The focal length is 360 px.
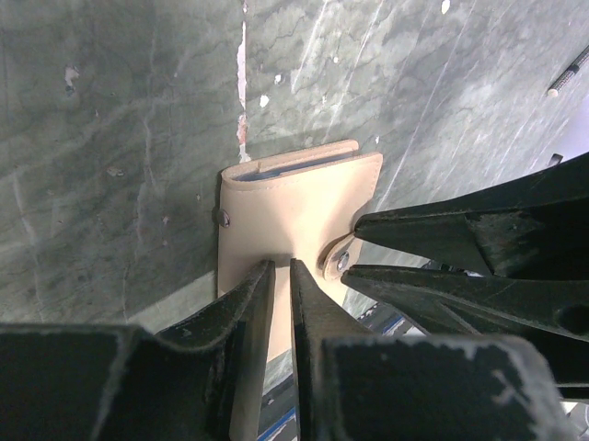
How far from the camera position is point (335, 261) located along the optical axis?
16.9 centimetres

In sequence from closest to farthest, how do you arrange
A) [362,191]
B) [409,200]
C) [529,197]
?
1. [529,197]
2. [362,191]
3. [409,200]

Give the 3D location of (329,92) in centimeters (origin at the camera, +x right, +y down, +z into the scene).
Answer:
(1.4, -5.2, 14.3)

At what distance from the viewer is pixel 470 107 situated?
0.814 ft

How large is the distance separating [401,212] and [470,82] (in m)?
0.131

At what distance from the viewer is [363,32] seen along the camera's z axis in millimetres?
140

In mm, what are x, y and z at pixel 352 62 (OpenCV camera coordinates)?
(24, -65, 144)

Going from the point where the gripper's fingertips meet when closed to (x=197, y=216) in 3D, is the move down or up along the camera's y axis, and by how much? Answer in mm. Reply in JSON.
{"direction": "up", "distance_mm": 21}

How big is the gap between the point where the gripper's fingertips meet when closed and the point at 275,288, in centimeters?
1.4

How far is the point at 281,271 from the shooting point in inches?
6.02

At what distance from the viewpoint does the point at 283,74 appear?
0.123 metres

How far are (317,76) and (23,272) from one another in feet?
0.372

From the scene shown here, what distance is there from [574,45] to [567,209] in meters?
0.334

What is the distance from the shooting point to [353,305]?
9.4cm

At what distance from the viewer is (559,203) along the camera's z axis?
0.119m

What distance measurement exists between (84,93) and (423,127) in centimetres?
18.2

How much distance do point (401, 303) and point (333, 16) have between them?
11.3 cm

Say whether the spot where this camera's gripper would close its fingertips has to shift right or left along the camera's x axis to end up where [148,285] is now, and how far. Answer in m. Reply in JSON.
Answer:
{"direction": "left", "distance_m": 0.053}

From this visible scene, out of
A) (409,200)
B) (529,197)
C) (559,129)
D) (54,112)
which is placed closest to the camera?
(54,112)

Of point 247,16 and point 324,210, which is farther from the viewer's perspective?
point 324,210

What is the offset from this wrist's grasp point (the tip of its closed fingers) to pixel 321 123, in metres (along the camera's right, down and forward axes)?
(0.010, -0.060, 0.000)

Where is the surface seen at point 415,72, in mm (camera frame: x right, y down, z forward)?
(61, -75, 179)

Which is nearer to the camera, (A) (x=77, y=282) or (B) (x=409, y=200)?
(A) (x=77, y=282)

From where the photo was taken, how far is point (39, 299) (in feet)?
0.336

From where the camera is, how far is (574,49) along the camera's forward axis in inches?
13.91

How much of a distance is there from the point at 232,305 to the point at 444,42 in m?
0.171

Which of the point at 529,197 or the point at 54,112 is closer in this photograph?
the point at 54,112
